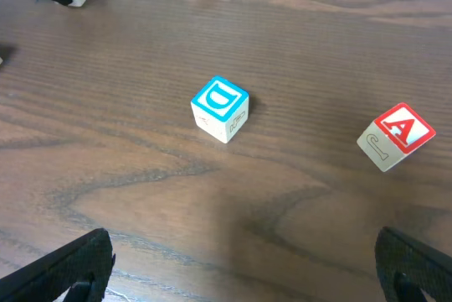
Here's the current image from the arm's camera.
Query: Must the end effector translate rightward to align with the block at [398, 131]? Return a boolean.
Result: True
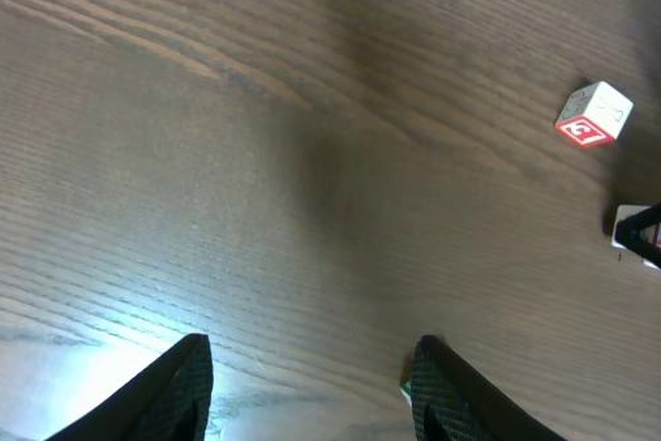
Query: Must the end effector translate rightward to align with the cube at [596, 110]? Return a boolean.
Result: True
